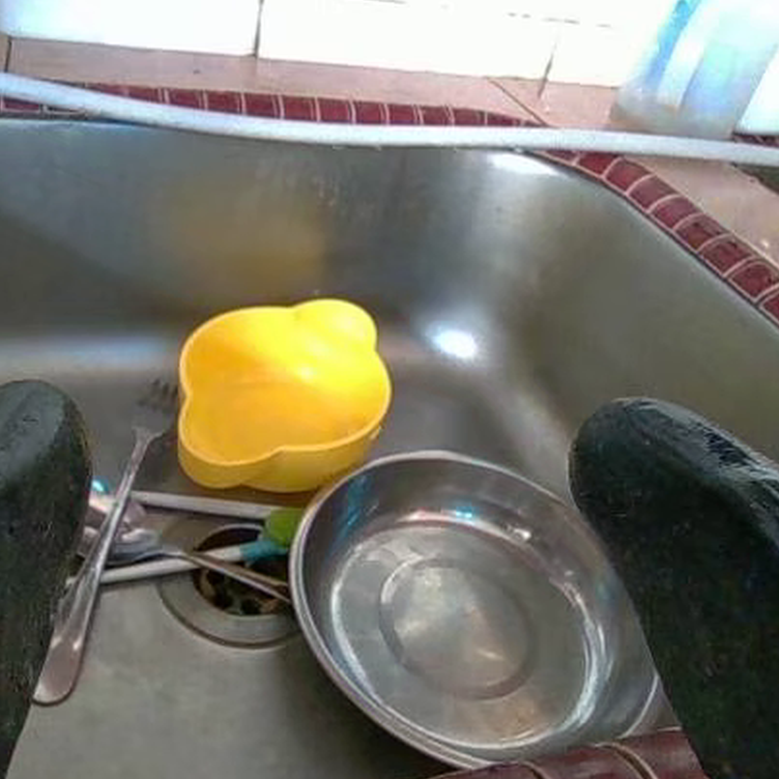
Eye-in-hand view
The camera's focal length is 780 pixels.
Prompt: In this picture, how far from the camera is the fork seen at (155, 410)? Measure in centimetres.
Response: 42.0

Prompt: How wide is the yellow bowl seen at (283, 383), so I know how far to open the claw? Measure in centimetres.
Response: 10.3

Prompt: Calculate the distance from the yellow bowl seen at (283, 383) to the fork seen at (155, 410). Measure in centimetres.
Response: 7.0

